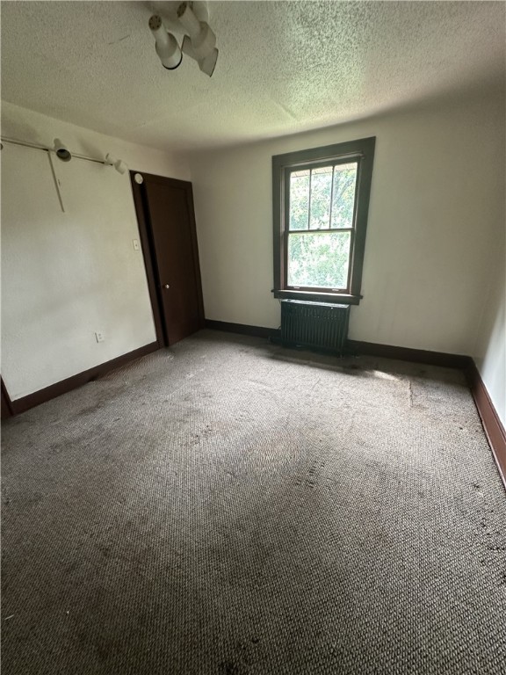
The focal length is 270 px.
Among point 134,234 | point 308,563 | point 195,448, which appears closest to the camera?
point 308,563

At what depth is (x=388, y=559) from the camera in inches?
48.8

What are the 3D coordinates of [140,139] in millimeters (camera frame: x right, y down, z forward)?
(-1250, -2193, 2967)

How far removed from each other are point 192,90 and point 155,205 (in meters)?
1.58

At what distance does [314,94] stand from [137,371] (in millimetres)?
3120

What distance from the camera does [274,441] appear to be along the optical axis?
6.52 feet

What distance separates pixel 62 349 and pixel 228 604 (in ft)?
8.49

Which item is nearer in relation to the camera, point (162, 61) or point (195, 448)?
point (162, 61)

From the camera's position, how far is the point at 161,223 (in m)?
3.45

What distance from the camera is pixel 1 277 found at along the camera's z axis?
87.0 inches

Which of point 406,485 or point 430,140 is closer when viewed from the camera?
point 406,485

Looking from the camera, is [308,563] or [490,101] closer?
[308,563]

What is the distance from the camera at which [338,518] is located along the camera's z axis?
1.43m

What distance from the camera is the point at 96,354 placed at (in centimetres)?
299

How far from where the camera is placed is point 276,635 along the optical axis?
1.01 meters

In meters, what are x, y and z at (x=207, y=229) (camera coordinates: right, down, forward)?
(-0.66, -1.57, 3.90)

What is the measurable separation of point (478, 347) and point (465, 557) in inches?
82.7

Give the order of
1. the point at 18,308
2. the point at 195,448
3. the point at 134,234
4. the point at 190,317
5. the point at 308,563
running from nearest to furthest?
the point at 308,563, the point at 195,448, the point at 18,308, the point at 134,234, the point at 190,317

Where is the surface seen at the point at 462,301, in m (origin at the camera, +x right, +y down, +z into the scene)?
(2.13, -0.37, 2.72)

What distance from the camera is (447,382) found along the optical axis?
2.63 metres

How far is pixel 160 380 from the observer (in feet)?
9.52

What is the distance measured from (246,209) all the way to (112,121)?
5.39 feet

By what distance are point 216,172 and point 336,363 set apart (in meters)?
2.94
